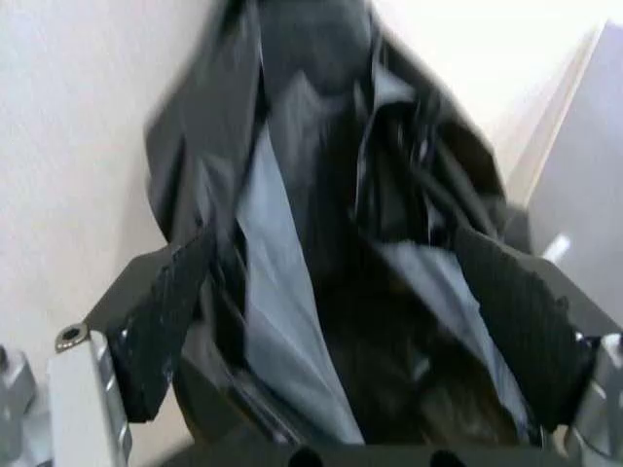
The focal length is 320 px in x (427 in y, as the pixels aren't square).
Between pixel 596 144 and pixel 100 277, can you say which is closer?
pixel 100 277

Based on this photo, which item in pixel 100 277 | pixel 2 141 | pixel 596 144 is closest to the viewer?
pixel 2 141

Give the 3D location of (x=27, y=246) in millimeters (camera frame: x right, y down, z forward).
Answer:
(-223, 5, 243)

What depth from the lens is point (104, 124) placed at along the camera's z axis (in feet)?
0.78

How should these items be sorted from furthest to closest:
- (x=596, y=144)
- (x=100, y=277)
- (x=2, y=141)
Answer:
(x=596, y=144) → (x=100, y=277) → (x=2, y=141)

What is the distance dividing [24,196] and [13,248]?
37 millimetres

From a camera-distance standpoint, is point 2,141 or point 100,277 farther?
point 100,277

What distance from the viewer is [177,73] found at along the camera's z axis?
0.820ft

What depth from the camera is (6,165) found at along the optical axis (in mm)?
217

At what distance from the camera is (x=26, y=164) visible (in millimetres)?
220

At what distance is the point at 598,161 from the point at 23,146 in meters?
0.82

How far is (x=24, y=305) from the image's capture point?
0.26m

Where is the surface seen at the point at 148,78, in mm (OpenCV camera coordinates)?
(-128, -93, 243)

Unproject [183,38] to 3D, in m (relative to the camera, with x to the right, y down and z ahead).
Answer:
(-0.100, -0.117, 0.244)

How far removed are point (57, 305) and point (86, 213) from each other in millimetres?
73

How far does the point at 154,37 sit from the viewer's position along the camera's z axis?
0.24 m

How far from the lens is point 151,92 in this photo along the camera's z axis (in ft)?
0.81

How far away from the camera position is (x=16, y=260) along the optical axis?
0.801 ft

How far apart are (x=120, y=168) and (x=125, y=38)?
0.248ft

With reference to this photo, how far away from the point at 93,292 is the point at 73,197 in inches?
2.83

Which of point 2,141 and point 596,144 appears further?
point 596,144

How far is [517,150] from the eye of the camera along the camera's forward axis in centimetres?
56.0

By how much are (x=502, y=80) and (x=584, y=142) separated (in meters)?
0.27
